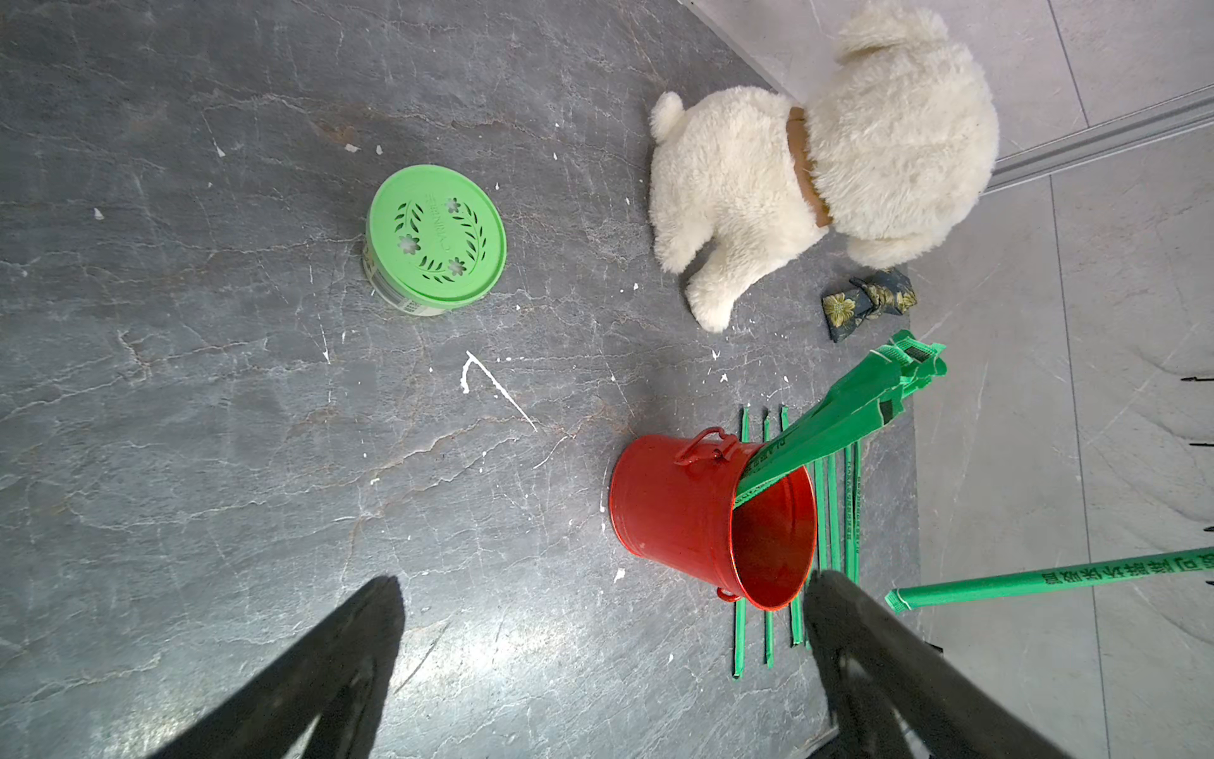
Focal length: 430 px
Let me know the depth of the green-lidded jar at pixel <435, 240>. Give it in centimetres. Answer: It's 21.3 centimetres away.
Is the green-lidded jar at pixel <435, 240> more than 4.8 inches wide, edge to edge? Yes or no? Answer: No
